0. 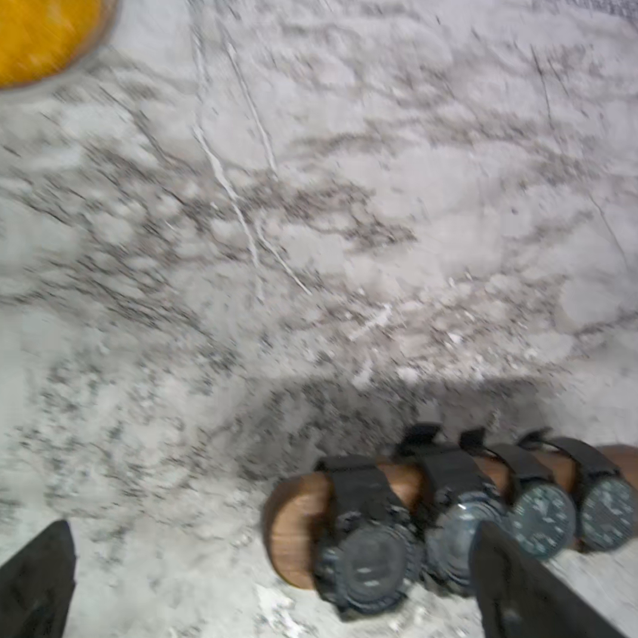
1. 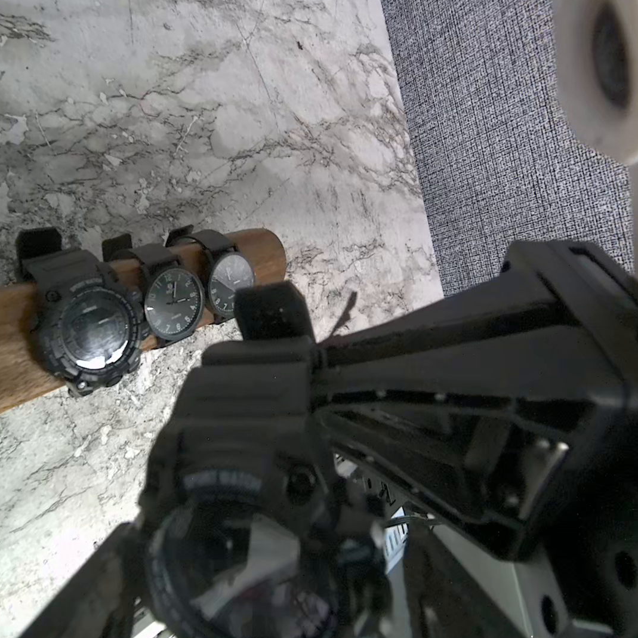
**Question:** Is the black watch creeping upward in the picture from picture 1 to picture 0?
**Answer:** No.

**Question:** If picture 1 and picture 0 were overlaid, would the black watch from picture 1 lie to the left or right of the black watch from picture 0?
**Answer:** Left.

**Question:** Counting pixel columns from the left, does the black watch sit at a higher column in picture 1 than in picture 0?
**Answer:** No.

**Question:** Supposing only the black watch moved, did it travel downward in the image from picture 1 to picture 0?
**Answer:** Yes.

